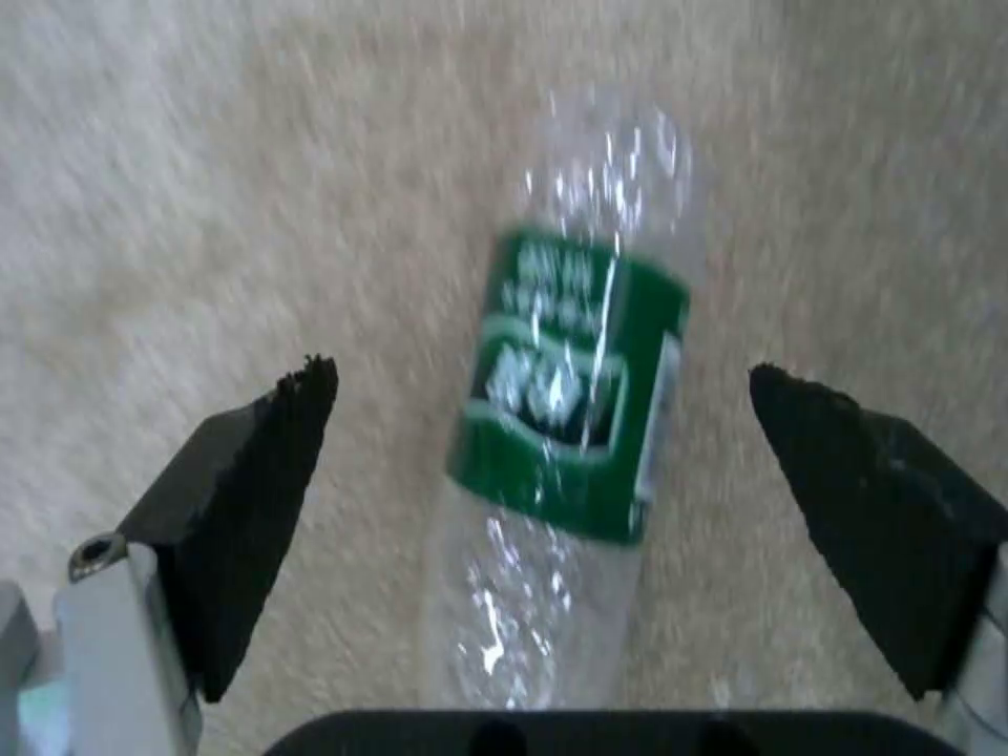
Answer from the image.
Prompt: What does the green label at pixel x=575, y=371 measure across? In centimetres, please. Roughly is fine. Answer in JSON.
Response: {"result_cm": 5}

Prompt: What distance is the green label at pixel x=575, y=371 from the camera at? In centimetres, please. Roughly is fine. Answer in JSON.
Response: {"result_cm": 13}

